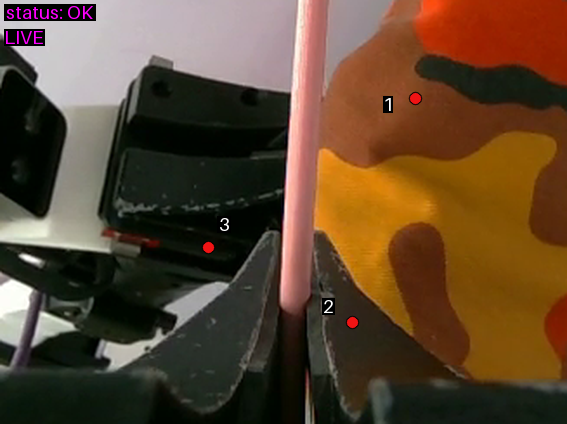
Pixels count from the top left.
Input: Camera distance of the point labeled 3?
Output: 24.6 cm
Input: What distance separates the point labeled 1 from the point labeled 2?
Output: 12.5 cm
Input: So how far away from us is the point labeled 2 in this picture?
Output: 9.4 cm
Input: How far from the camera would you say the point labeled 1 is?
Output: 20.4 cm
